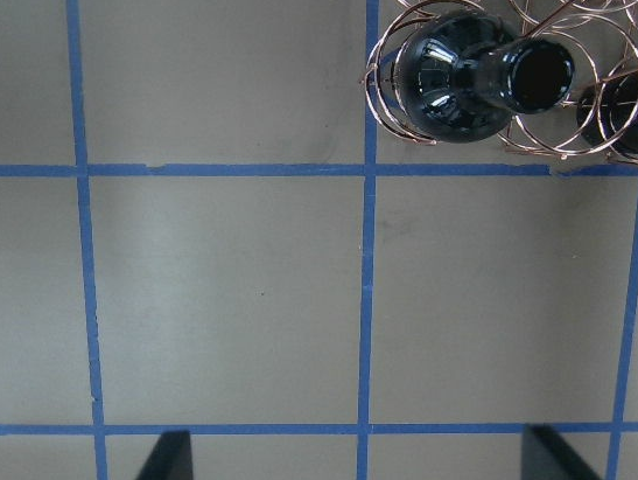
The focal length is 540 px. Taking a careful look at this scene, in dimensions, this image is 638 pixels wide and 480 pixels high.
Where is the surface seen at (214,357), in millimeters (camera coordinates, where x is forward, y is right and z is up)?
(488, -95, -106)

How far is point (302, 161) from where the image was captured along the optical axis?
456mm

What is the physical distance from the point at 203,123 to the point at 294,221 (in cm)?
11.2

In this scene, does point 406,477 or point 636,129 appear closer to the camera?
point 636,129

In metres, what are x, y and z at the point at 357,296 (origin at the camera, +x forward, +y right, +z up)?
(0.478, 0.034, -0.050)

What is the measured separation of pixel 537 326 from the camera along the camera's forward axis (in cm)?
48.6

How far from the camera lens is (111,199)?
1.509ft

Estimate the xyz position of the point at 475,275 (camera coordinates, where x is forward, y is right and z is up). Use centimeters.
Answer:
(47.6, 13.8, -3.1)

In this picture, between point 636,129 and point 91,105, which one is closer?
point 636,129

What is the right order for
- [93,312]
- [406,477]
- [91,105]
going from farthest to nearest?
[406,477] > [93,312] > [91,105]

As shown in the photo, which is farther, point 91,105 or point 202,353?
point 202,353

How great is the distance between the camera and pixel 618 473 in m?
0.515

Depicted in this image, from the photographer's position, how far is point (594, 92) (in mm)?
424

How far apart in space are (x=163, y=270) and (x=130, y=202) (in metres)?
0.065

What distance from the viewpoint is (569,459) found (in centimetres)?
12.4

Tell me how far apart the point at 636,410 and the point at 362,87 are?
1.281 feet

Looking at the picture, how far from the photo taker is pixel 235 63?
1.445ft

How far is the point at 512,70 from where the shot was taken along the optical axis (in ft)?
0.662

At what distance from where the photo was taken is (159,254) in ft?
1.540

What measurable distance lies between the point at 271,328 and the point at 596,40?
366 mm

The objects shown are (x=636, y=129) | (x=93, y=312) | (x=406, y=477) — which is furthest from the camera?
(x=406, y=477)

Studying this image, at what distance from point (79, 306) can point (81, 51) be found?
217 millimetres

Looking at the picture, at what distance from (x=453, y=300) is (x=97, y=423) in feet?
1.130
